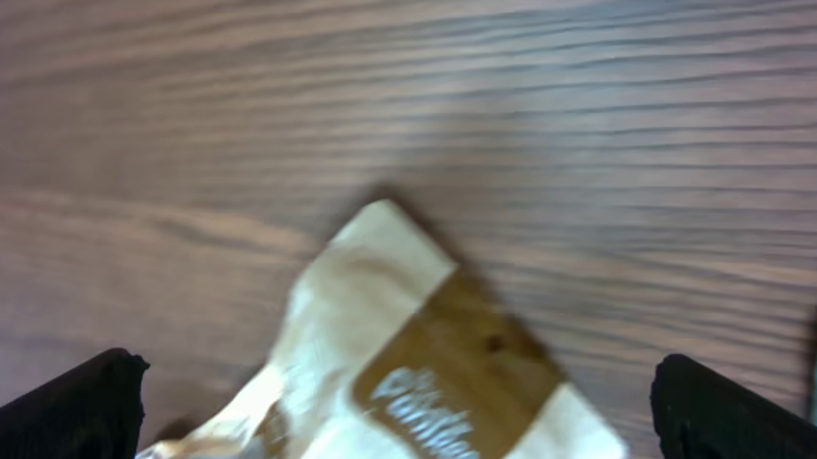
the packet seen at (408, 384) fingertip range = 11 cm.
